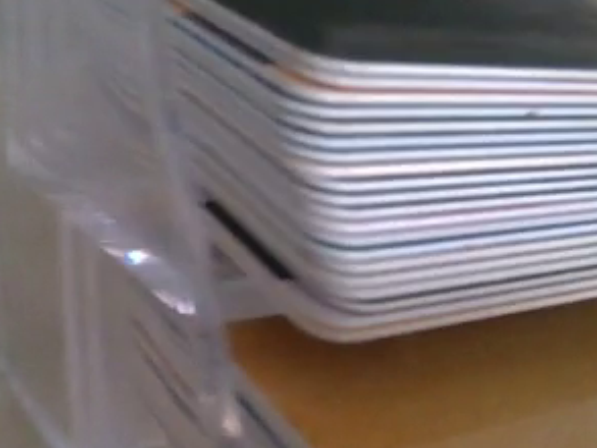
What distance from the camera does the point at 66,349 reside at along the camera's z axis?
0.356ft

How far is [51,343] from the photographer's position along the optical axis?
10.7cm

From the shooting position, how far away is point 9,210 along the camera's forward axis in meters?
0.105

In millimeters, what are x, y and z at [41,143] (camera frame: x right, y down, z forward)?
(-34, -11, 107)

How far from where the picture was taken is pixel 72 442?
108 mm

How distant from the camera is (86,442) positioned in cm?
10.9

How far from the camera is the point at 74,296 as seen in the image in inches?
4.30

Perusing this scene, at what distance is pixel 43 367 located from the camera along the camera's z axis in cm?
10.7

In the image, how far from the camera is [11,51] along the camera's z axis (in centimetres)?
10.6
